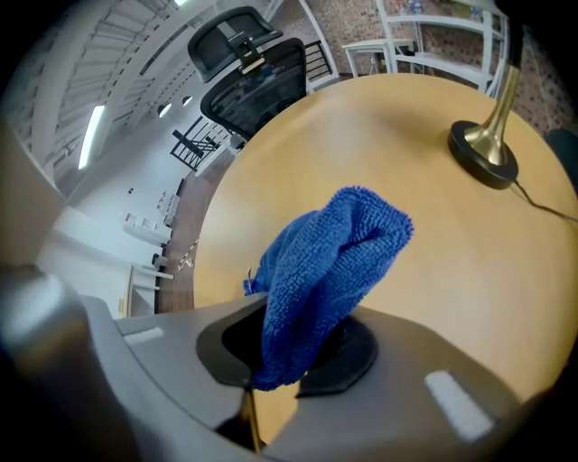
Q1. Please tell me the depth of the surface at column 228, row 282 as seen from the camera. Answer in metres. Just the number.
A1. 0.214

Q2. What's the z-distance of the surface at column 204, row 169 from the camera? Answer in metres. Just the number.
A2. 3.095

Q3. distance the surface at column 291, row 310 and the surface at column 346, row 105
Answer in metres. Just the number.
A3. 0.424

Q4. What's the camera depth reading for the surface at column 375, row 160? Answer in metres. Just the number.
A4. 0.172

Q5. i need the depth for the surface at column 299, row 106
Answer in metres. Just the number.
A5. 0.371

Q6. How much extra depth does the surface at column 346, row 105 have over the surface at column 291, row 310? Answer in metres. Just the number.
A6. 0.198

